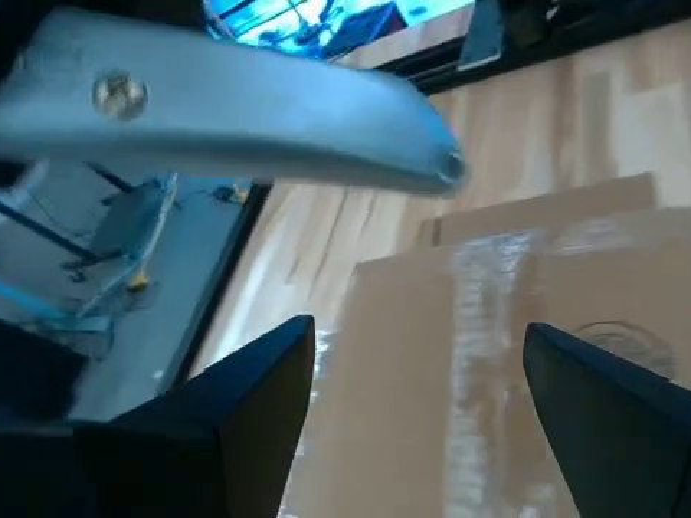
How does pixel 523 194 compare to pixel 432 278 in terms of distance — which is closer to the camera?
pixel 432 278

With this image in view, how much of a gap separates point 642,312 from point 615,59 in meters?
0.33

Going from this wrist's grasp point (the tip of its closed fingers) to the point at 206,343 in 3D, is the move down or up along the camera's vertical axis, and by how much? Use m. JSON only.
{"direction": "down", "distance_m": 0.079}

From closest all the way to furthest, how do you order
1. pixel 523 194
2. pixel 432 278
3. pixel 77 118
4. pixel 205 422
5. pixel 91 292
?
1. pixel 205 422
2. pixel 77 118
3. pixel 432 278
4. pixel 523 194
5. pixel 91 292

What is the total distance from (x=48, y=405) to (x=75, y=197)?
1.47 m

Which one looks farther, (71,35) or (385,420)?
(385,420)

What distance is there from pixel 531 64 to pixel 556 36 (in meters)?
0.04

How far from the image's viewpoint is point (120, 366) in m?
2.17

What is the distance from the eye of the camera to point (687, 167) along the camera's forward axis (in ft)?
1.09

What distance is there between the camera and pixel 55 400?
87.09 inches

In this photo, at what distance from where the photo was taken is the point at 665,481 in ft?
0.19

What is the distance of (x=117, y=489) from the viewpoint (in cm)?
4.1

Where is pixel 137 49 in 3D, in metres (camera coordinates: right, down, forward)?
(-0.042, -0.043, 0.098)

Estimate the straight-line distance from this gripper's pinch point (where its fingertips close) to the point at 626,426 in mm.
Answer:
49

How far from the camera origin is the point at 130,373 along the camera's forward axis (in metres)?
2.09

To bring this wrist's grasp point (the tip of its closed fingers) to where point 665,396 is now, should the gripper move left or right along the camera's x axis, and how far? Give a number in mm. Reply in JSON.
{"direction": "right", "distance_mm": 30}

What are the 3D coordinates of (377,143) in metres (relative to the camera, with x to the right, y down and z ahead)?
(0.007, -0.024, 0.099)

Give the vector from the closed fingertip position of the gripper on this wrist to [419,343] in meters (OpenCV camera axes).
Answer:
(0.025, 0.028, 0.157)

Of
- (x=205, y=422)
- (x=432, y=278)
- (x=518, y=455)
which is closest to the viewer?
(x=205, y=422)

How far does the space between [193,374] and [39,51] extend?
1.593 ft

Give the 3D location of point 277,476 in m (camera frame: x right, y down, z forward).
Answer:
(-0.012, 0.038, 0.082)

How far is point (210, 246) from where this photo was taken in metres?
2.31

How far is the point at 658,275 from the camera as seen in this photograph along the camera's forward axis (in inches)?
8.57

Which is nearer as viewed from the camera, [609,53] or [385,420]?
[385,420]

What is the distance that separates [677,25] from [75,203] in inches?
133.29

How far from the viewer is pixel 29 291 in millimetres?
2791

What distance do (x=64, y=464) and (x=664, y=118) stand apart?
1.499 ft
